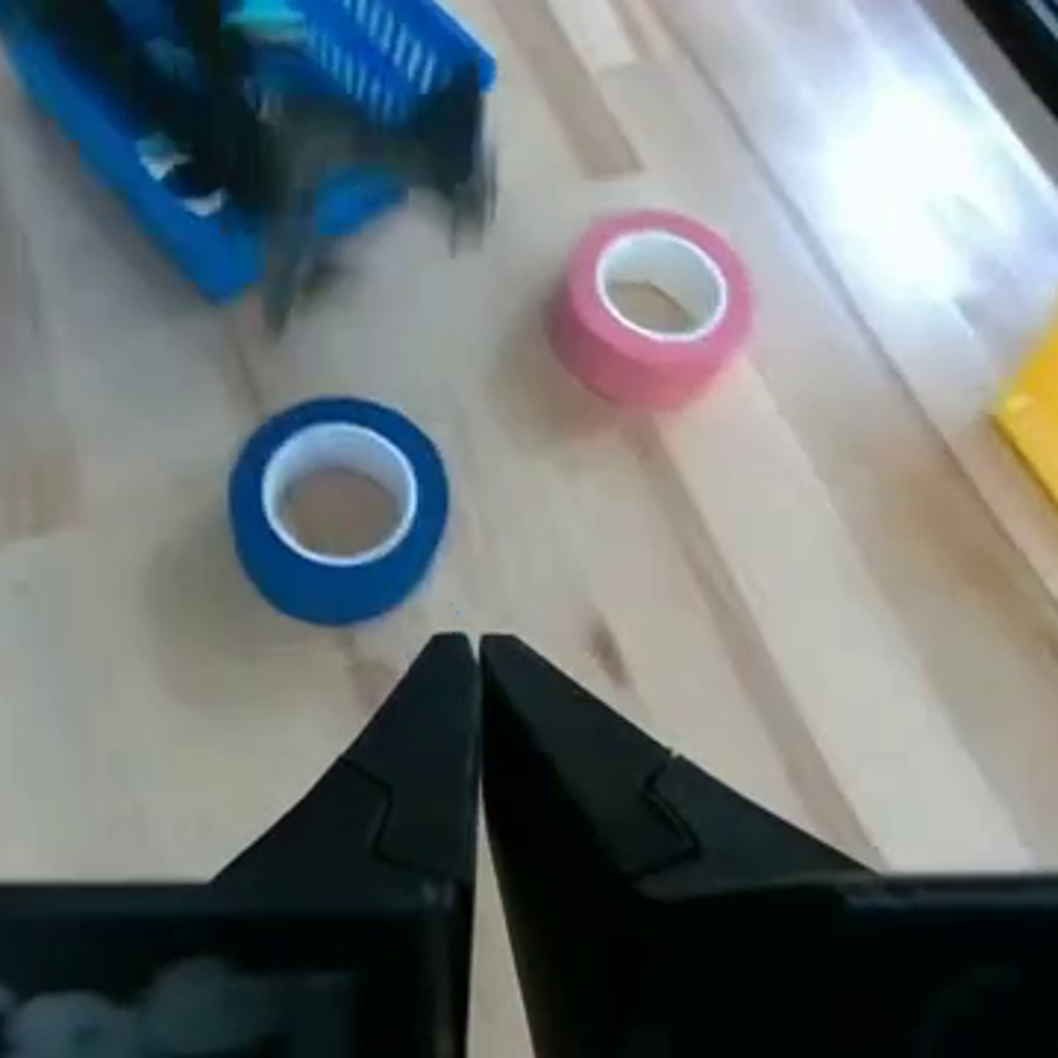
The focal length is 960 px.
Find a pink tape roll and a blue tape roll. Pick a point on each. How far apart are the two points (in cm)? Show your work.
Pink tape roll: at (648, 365), depth ≈ 29.2 cm
Blue tape roll: at (339, 430), depth ≈ 26.9 cm
Difference across the image ≈ 9.5 cm
Depth difference = 29.2 − 26.9 = 2.3 cm
Straight-line distance = √(difference across the image² + depth difference²) = √(9.5² + 2.3²) = 9.8 cm
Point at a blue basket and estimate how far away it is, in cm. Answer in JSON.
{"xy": [386, 45], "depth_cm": 31.0}
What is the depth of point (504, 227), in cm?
33.5
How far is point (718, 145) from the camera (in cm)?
36.2
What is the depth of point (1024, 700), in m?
0.285
